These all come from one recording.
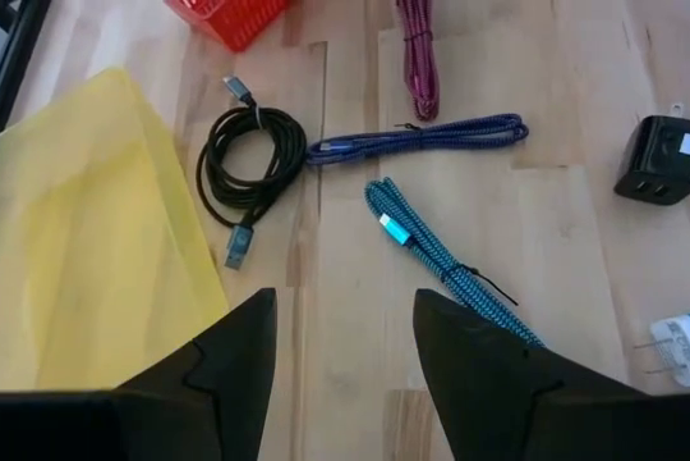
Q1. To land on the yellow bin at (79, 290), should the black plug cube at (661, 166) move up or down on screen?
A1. down

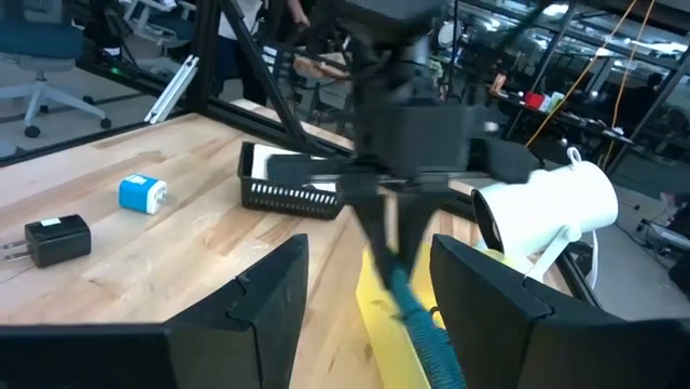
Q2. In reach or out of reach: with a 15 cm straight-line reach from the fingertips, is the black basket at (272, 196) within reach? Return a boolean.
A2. False

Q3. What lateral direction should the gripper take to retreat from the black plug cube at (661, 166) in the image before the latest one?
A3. left

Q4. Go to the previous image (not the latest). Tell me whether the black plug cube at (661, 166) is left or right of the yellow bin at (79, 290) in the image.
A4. right

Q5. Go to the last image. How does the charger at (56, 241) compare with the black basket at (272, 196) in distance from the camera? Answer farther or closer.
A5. closer

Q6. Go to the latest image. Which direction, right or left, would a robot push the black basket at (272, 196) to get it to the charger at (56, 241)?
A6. left

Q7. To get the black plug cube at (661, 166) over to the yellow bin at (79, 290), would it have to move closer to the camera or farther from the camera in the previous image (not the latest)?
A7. farther

